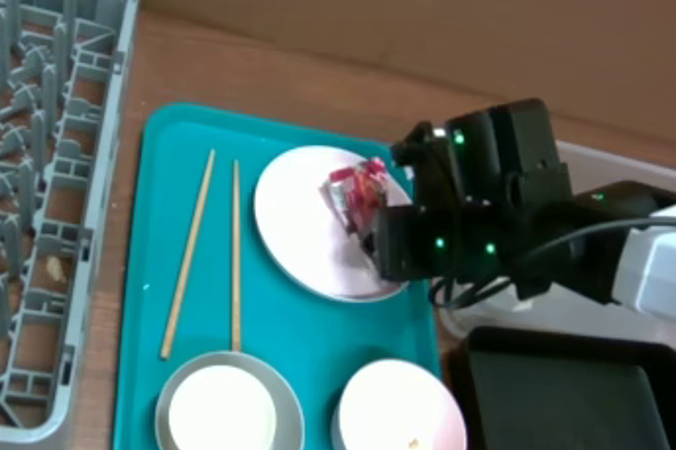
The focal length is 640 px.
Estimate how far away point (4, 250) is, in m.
0.540
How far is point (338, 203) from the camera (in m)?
0.678
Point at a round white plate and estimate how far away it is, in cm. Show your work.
Pixel: (311, 244)
Opposite edges: (296, 150), (345, 300)
Size in pixels = sqrt((345 - 296)^2 + (300 - 150)^2) = 158 px
Actual size: about 16.9 cm
Distance from the camera = focal length * actual size / size in pixels = 640 * 16.9 / 158 = 68.5 cm
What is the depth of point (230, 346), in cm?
57.8
